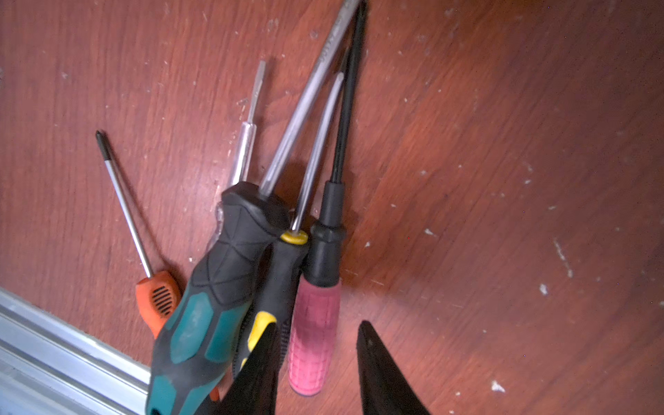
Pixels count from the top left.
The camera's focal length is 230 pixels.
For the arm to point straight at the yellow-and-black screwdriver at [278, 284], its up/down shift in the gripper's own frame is 1.0 cm up.
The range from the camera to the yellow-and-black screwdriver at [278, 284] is 10.5 cm.
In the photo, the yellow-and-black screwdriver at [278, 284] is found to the left of the gripper.
